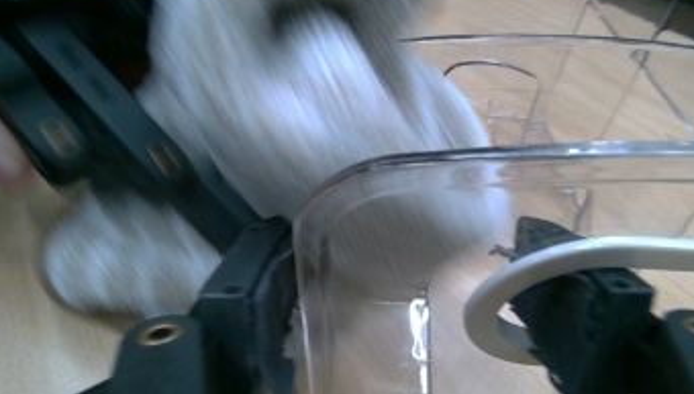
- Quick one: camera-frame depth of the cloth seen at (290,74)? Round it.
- around 11 cm
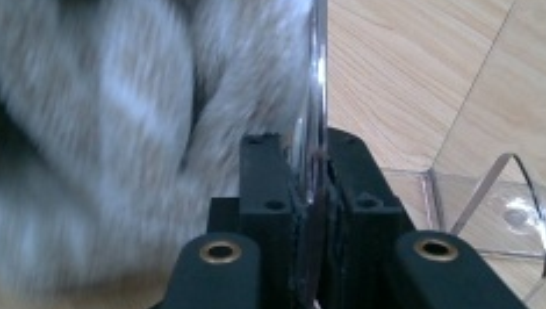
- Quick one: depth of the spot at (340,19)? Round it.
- around 37 cm
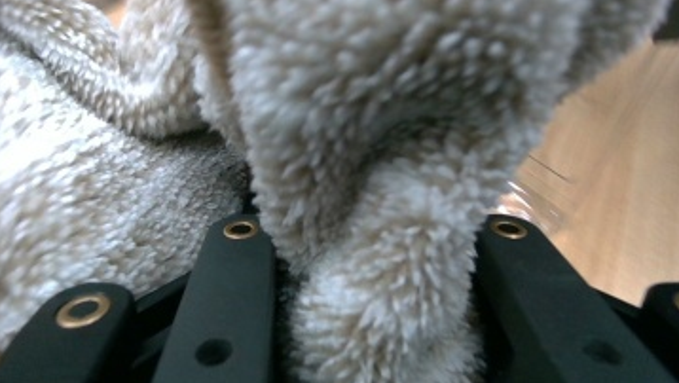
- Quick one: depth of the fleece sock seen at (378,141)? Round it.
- around 6 cm
